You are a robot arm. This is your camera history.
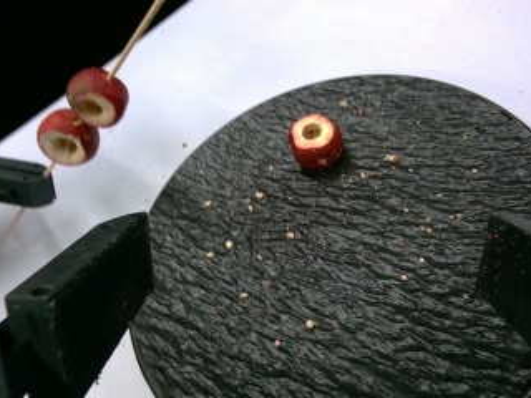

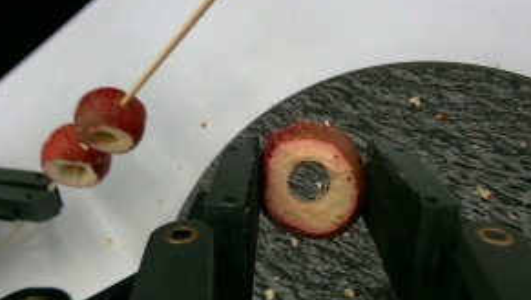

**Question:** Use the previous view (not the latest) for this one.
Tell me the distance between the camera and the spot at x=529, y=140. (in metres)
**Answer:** 0.153 meters.

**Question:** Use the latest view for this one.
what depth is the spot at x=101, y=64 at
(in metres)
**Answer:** 0.357 meters.

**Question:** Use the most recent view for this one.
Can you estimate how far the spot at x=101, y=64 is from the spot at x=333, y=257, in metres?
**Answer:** 0.282 meters.

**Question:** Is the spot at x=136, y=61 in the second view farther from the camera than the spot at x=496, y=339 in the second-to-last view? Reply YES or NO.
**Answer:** YES.

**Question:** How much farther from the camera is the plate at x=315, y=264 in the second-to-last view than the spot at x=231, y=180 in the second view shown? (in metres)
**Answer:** 0.092 meters.

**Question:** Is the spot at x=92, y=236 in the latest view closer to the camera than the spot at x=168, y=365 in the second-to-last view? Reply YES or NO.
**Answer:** NO.

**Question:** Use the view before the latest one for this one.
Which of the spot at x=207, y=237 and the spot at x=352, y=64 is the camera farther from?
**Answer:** The spot at x=352, y=64.

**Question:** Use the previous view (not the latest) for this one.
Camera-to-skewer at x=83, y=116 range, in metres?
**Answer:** 0.191 meters.

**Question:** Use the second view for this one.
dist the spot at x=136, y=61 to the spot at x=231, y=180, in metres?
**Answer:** 0.286 meters.

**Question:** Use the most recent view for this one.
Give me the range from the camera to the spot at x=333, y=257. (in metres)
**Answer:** 0.174 meters.

